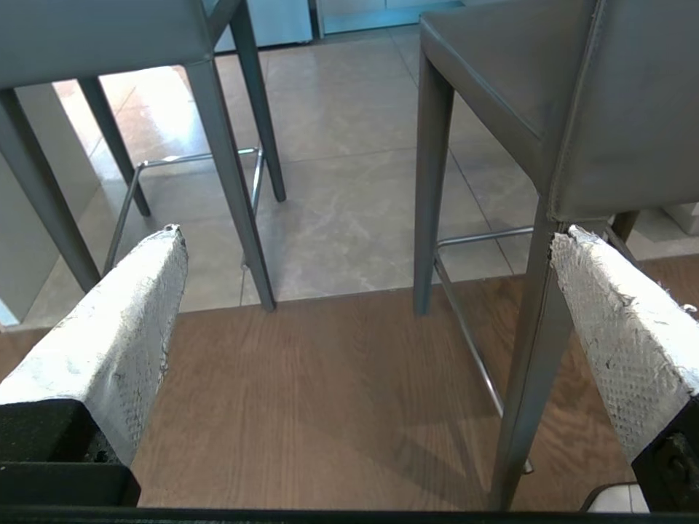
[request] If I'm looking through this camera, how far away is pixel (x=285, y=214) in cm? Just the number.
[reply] 126.3
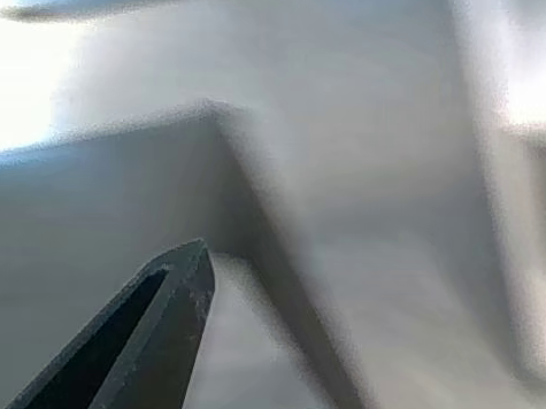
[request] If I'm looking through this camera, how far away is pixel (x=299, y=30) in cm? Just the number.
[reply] 191.6
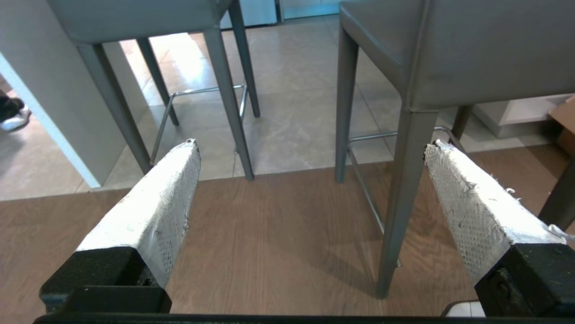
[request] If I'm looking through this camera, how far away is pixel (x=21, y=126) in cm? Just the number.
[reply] 149.0
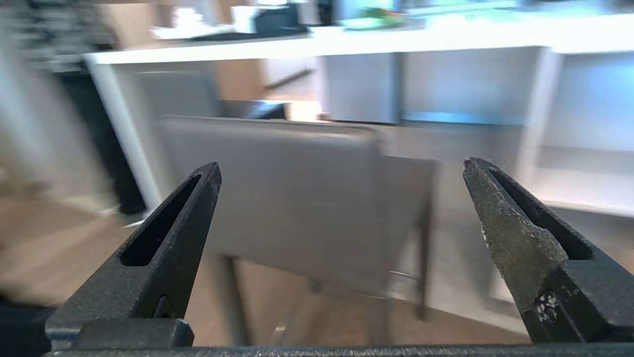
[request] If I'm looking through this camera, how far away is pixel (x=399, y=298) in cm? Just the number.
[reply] 109.1
